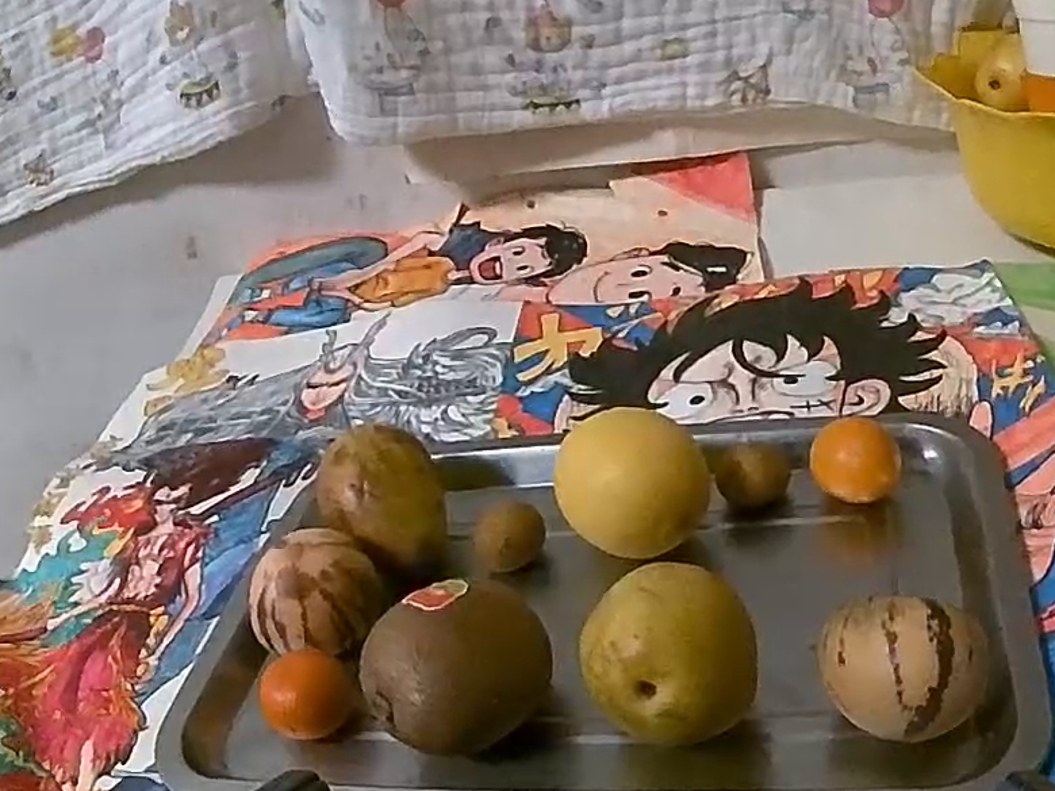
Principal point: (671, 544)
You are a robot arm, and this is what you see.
Q1. Write the position of the green pear relative to the camera as x, y, z, in metres, using the axes x right, y down, z forward.
A1. (0.001, 0.032, 0.282)

Q2. Assuming the axes x right, y down, z forward, what is the location of the sticker in metres relative to the camera?
A2. (-0.073, 0.019, 0.317)

Q3. Estimate the offset from the camera to the brown-green mango in metres, expressed along x right, y down, z forward.
A3. (-0.111, -0.017, 0.386)

